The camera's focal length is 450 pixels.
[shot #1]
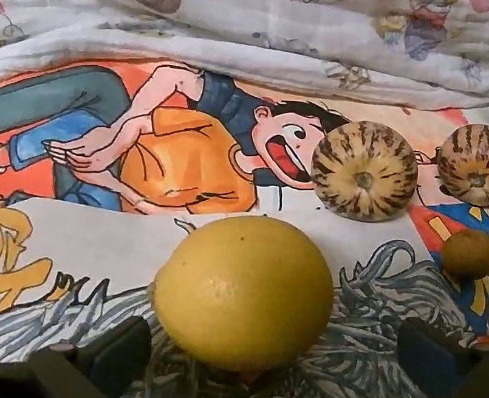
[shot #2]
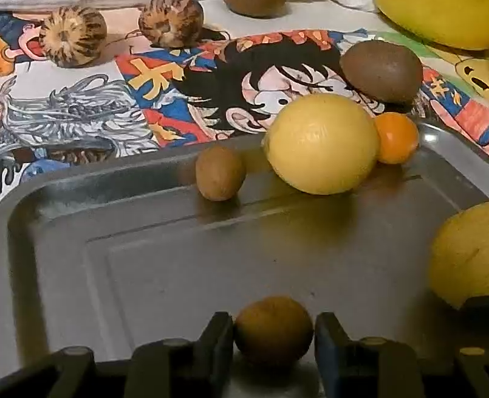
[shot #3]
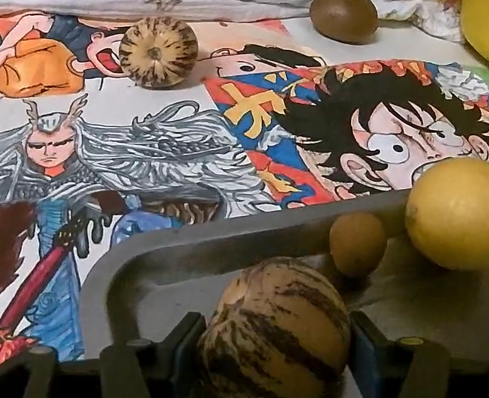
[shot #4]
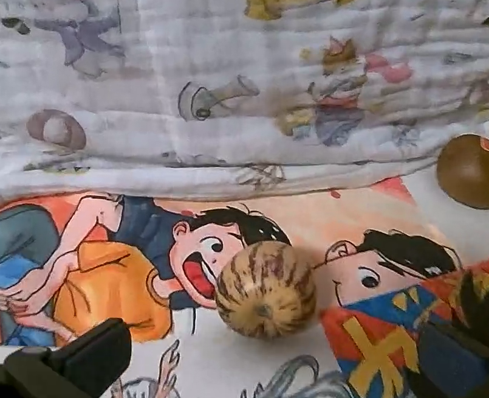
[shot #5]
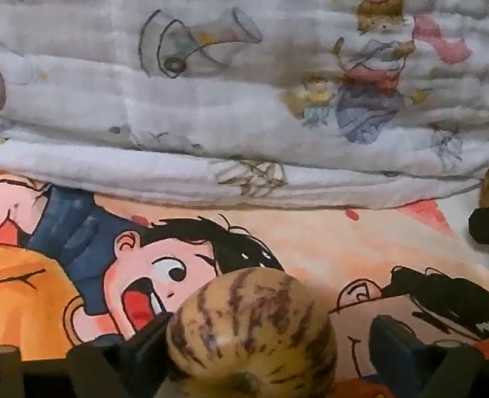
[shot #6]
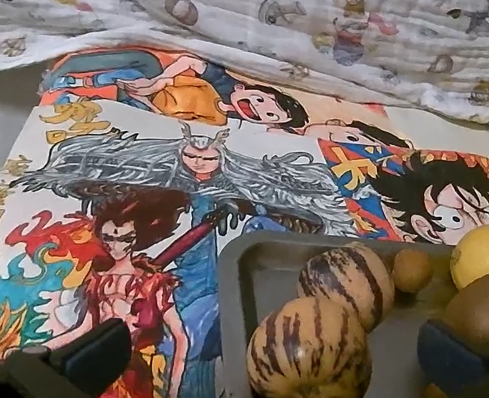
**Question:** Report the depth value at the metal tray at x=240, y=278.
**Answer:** 242 mm

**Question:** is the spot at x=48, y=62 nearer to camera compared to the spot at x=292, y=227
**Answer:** no

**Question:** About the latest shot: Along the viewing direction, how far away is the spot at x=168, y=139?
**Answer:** 356 mm

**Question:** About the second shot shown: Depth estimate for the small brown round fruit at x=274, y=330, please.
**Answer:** 146 mm

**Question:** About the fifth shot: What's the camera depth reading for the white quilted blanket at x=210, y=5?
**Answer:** 157 mm

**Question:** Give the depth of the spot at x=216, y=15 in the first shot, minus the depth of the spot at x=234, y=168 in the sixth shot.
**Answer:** -91 mm

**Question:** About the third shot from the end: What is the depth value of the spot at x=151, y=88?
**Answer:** 249 mm

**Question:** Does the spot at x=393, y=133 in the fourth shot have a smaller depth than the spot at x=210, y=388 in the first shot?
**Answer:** no

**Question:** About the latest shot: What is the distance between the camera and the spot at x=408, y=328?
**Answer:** 239 mm

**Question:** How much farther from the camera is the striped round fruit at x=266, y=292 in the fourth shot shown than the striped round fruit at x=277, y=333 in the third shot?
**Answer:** 97 mm

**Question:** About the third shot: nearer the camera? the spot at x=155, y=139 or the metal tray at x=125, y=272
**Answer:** the metal tray at x=125, y=272

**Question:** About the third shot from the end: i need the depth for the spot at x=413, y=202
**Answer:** 328 mm

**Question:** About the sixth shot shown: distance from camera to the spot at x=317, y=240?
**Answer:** 276 mm

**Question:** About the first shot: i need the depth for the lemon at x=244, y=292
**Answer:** 139 mm

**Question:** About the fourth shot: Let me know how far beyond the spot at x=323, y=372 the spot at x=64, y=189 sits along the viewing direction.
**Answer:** 56 mm

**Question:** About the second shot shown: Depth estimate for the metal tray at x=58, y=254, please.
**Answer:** 195 mm

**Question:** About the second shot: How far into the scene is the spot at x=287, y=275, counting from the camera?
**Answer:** 202 mm

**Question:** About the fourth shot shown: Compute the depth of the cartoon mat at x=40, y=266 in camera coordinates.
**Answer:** 255 mm

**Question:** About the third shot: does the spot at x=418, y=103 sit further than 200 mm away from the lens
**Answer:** yes

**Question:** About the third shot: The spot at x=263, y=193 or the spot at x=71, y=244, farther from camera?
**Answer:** the spot at x=263, y=193

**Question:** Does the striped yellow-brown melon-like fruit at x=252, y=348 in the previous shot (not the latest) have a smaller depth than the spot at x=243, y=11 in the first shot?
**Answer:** yes

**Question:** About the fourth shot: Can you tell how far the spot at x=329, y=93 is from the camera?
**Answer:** 274 mm

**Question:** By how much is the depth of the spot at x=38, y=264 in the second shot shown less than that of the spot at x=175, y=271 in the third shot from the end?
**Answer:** 82 mm

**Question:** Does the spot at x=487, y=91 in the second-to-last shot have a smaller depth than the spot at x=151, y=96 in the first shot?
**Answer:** yes

